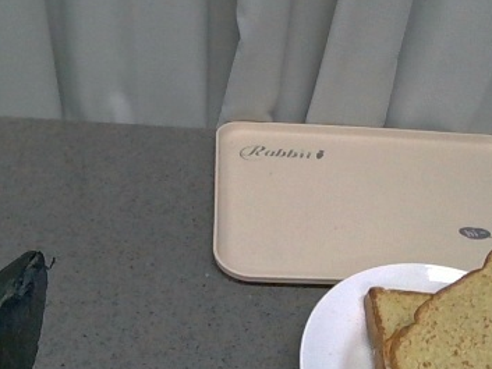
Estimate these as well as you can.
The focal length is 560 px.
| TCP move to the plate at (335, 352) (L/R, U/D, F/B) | 0.073 m to the right / 0.241 m down / 0.200 m forward |
